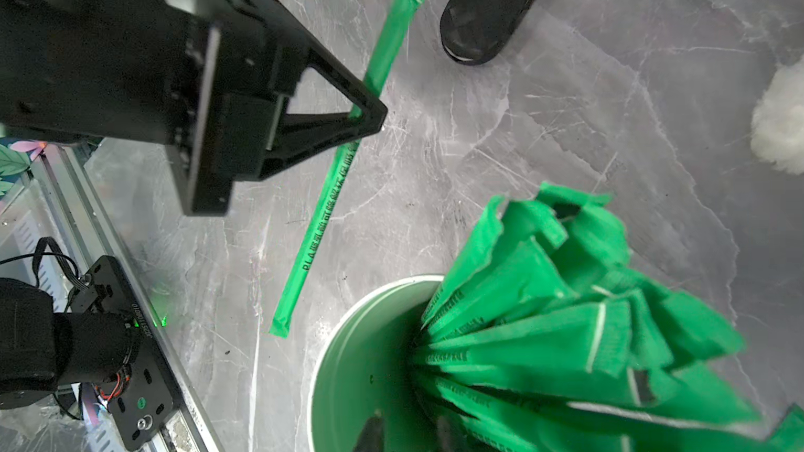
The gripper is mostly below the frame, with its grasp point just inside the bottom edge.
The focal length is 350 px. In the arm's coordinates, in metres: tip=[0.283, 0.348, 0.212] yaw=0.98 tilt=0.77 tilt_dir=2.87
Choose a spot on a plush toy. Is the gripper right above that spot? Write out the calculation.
Plush toy: pixel (797, 118)
Where the gripper would land: (472, 370)
Error right in the image ≈ 0.202 m
Error up in the image ≈ 0.144 m
Image right, in the arm's axes = (cos(yaw), sin(yaw)) = (cos(0.98), sin(0.98)) = (0.557, 0.830)
Image up, in the arm's axes = (-sin(yaw), cos(yaw)) = (-0.830, 0.557)
Move = error right × image right + error up × image up = 0.202 × (0.557, 0.830) + 0.144 × (-0.830, 0.557) = (-0.007, 0.248) m
New position = tip + move = (0.283, 0.348) + (-0.007, 0.248) = (0.276, 0.596) m
Length of the move = √((-0.007)² + 0.248²) = 0.248 m
Lined up (within 0.02 m)? 0.248 ≥ 0.02, so no
